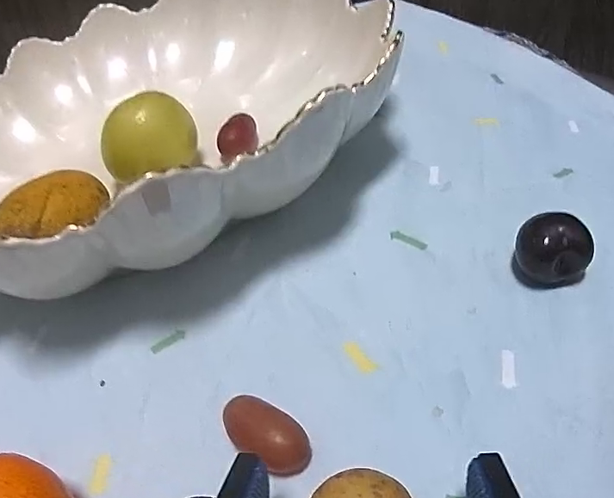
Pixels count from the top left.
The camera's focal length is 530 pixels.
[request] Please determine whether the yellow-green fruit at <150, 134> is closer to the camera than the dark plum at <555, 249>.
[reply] no
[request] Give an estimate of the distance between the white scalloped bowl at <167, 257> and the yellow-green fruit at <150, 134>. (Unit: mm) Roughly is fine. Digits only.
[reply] 80
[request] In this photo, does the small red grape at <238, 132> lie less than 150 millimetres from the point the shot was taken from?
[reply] no
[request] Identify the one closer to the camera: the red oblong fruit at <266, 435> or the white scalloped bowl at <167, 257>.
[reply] red oblong fruit
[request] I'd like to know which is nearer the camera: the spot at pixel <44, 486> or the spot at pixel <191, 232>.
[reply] spot at pixel <44, 486>
